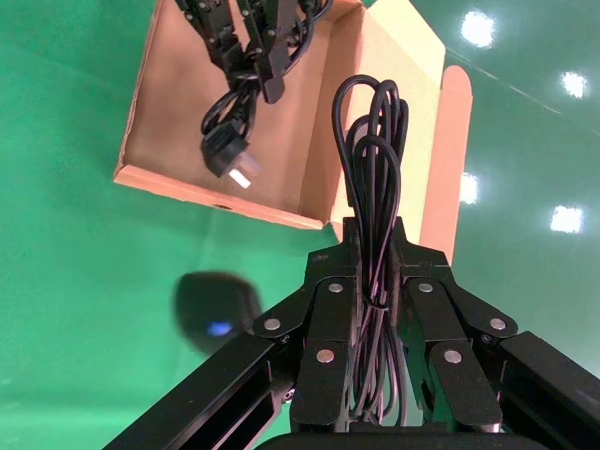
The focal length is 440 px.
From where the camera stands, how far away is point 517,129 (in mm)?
623

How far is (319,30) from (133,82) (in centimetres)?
20.2

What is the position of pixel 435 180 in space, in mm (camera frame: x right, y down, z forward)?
(173, -57, 539)

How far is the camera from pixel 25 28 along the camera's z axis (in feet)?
1.16

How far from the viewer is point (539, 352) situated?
8.7cm

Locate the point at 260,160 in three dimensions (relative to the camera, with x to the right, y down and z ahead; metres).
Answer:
(-0.037, -0.062, 0.429)

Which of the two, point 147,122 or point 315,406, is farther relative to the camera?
point 147,122

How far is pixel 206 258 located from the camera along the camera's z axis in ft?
1.32

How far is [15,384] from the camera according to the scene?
1.101 ft

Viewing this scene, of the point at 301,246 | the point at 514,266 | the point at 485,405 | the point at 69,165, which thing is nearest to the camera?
the point at 485,405

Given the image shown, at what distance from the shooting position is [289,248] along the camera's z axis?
0.44 metres

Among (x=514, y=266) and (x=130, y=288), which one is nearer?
(x=130, y=288)

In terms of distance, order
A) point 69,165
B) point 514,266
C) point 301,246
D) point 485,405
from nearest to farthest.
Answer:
point 485,405, point 69,165, point 301,246, point 514,266

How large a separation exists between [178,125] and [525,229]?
0.51 meters

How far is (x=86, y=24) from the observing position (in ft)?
1.22

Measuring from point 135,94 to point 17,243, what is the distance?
0.14m

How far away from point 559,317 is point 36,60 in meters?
0.73

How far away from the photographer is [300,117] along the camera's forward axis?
0.45m

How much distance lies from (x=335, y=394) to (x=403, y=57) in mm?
487

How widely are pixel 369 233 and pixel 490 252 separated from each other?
0.50 m

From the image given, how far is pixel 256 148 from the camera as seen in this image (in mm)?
427

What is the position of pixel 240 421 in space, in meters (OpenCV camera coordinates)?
(-0.012, 0.040, 0.089)

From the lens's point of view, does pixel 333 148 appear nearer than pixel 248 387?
No
